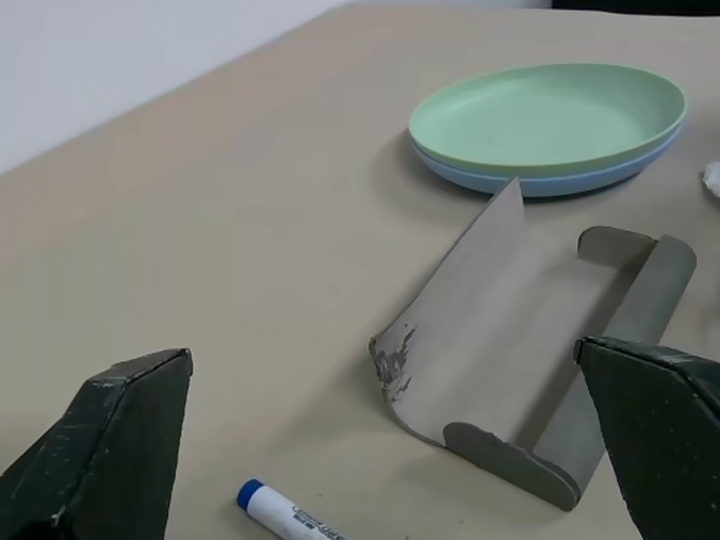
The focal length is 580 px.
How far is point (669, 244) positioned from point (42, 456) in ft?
0.957

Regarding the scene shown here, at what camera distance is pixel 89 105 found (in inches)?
25.19

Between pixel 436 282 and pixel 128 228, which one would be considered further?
pixel 128 228

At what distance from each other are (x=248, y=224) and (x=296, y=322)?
116mm

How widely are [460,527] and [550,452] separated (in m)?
0.044

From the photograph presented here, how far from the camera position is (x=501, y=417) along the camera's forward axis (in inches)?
9.68

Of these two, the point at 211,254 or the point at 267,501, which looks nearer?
the point at 267,501

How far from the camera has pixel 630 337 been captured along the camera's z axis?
24.6cm

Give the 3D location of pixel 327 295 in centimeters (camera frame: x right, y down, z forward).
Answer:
(-1.9, 1.5, 32.6)

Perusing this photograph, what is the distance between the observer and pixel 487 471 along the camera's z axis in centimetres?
22.8

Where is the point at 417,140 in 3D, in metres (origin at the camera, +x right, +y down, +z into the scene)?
(0.039, -0.090, 0.404)

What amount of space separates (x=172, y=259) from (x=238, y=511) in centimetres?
20.3

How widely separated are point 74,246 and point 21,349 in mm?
109

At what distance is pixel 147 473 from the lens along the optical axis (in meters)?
0.076

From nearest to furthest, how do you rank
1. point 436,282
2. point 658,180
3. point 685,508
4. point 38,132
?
1. point 685,508
2. point 436,282
3. point 658,180
4. point 38,132

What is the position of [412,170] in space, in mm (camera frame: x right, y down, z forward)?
(39, -73, 433)

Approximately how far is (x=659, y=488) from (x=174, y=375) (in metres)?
0.075

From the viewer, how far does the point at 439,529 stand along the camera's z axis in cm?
21.0

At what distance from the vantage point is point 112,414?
69 mm

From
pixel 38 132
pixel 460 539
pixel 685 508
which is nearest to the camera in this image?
pixel 685 508

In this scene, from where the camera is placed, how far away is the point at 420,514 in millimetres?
216

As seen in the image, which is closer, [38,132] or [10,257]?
[10,257]

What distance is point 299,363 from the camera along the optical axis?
0.287 m
